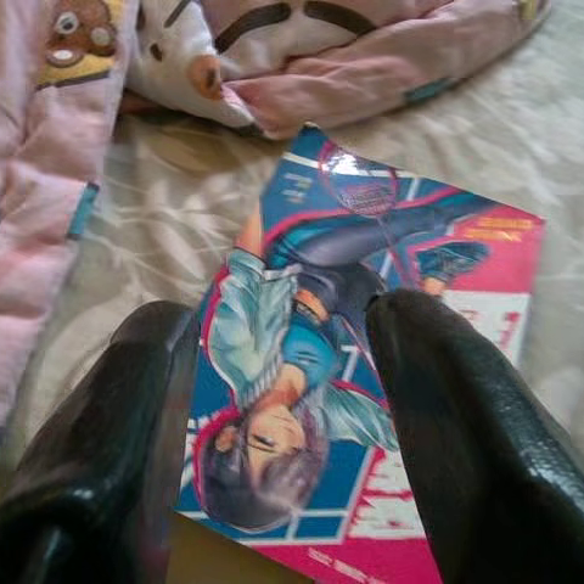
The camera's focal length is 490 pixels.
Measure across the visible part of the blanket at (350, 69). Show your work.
Real size ≈ 20.0 cm
Edge pixels: (130, 69), (478, 69)
Size in pixels = 478 − 130 = 348 px
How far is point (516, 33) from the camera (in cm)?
29.1
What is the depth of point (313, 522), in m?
0.17
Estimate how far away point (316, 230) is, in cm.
22.5
